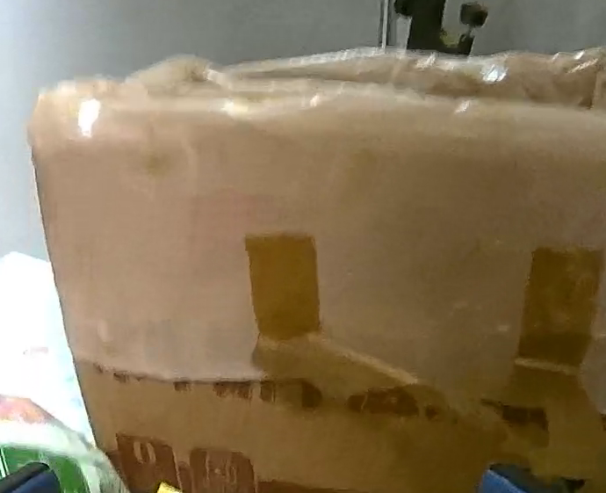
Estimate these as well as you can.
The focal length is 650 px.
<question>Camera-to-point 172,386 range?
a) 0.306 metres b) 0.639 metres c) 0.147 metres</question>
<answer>a</answer>
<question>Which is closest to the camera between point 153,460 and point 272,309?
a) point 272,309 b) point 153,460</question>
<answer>a</answer>
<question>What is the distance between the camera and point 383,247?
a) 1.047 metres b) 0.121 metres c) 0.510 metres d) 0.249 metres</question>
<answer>d</answer>
